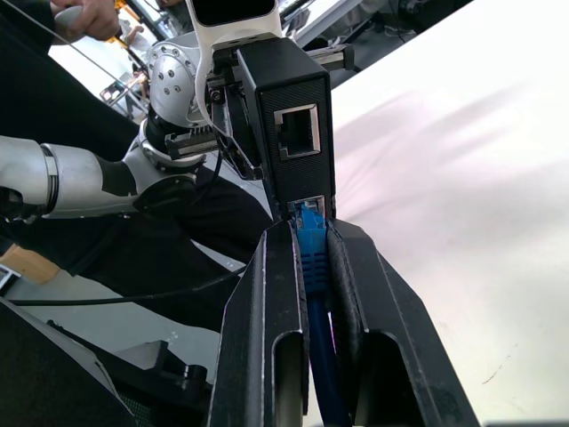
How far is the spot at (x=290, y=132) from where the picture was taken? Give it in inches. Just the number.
4.0
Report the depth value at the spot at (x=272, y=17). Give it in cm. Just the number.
14.3
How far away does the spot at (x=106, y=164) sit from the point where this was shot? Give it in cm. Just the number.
30.8
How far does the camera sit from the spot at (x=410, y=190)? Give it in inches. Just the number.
12.1
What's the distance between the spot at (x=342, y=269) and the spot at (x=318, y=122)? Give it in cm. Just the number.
4.6
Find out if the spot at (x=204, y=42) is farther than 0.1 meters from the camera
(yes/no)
yes
